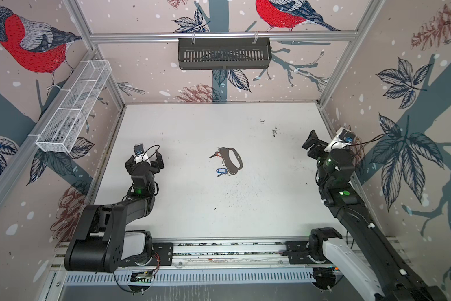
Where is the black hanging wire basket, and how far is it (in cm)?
(210, 53), 110.7 cm
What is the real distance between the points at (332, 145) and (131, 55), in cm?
97.4
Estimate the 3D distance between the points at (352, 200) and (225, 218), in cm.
45.7
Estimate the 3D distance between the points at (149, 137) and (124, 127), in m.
0.181
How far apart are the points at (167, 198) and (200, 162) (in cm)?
21.8
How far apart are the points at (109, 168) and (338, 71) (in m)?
1.248
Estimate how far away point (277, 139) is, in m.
1.089
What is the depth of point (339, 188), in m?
0.582
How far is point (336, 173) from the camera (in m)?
0.572
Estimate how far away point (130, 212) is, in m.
0.556
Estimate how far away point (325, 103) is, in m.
1.256
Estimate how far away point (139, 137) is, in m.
1.108
